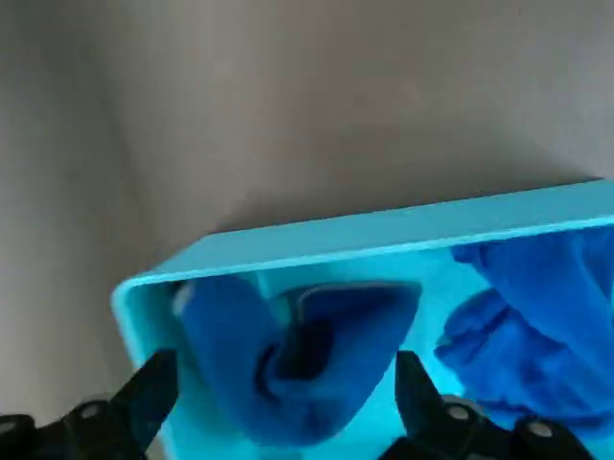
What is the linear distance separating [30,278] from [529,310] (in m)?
0.365

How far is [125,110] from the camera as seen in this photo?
248mm

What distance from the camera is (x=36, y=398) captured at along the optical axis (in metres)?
0.320

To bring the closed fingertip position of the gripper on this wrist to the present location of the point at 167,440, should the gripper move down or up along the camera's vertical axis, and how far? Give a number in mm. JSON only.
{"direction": "down", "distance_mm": 61}

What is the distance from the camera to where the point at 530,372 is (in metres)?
0.264

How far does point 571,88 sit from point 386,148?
11.8cm

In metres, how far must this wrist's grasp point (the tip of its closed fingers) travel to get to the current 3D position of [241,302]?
0.071

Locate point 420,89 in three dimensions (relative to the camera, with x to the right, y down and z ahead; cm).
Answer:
(7.1, -9.2, 23.4)

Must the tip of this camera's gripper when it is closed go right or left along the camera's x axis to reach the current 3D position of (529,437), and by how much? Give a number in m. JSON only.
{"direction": "right", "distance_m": 0.060}

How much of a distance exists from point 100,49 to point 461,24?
227 millimetres

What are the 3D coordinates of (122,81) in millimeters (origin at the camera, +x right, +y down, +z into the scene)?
(-122, -101, 243)

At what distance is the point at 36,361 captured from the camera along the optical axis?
0.309m

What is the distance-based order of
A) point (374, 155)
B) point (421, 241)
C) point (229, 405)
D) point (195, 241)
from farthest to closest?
point (195, 241) > point (374, 155) > point (229, 405) > point (421, 241)

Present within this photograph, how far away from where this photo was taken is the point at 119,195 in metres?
0.264

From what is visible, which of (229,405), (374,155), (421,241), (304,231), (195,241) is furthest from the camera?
(195,241)

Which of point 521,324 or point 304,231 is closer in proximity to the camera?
point 304,231

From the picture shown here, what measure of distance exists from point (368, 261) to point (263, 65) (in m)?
0.148

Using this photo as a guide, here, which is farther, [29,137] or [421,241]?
[29,137]

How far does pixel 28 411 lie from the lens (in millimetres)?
325

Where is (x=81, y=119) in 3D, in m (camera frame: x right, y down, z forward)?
(-0.155, -0.079, 0.251)

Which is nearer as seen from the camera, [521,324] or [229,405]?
[229,405]

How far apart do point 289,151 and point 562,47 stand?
178 millimetres

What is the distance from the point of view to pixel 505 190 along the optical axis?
0.816 ft

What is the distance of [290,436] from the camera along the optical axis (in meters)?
0.204

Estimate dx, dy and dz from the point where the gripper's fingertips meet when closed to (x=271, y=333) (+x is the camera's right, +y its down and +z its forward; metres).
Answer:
(-0.015, 0.012, 0.081)

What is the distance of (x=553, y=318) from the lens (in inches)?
9.52
